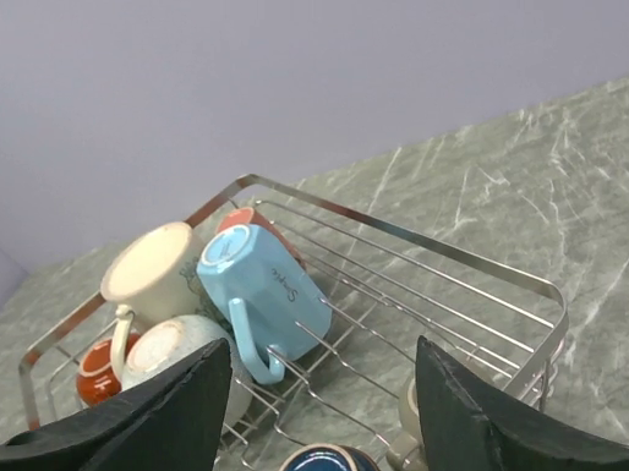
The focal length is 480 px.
### Looking at a see-through print of this image from behind, is the light blue mug at (258, 286) to the right or left of the large cream mug at (152, 281)?
left

### If the arm must stay on the far side of the light blue mug at (258, 286) from the large cream mug at (152, 281), which side of the light blue mug at (258, 286) should it be on, right or left?
right

